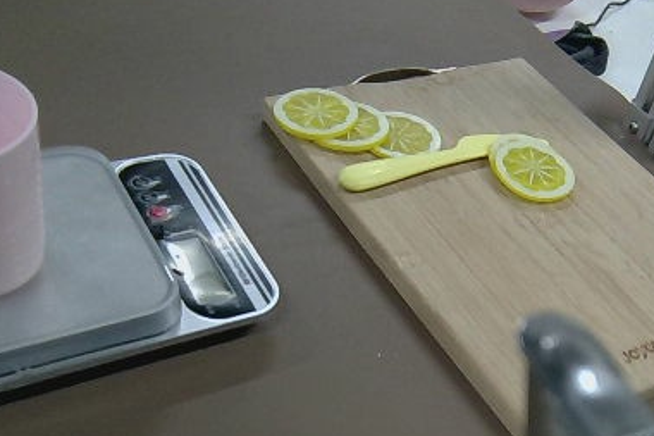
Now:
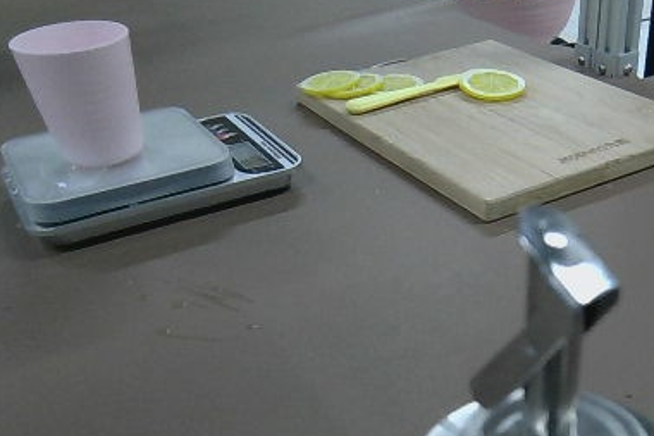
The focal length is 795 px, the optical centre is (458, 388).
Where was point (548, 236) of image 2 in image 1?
moved
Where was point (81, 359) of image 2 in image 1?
out of view
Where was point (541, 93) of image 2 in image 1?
[592, 197]
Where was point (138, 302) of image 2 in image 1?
out of view
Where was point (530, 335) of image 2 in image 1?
moved
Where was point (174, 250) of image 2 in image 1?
out of view
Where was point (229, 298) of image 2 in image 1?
out of view
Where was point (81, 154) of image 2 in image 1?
out of view
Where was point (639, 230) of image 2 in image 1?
out of view
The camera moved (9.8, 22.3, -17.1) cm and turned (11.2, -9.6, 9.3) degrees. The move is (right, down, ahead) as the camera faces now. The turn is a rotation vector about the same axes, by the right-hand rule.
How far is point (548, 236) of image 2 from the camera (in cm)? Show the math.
Match in image 1: it moved, so can't triangulate
Depth ≈ 15.7 cm
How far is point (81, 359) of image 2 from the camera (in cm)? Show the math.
Match in image 1: out of view, so can't triangulate
Depth ≈ 45.4 cm
